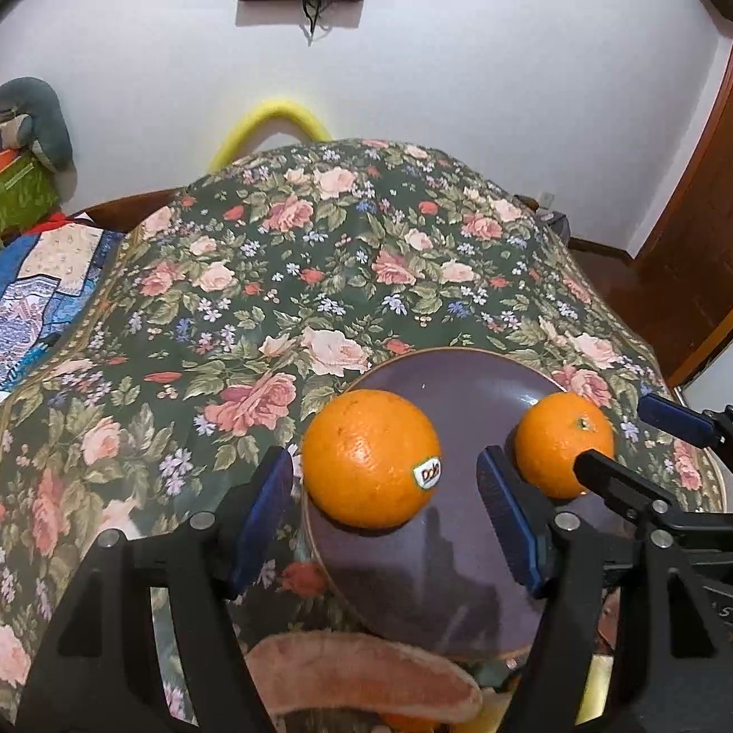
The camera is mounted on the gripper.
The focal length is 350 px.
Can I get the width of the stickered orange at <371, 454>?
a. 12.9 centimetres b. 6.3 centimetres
b
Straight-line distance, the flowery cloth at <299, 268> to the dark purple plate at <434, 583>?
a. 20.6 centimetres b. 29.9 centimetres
b
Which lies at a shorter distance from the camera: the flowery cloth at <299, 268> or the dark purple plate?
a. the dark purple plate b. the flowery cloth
a
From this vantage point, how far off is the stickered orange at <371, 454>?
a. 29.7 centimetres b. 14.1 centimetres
b
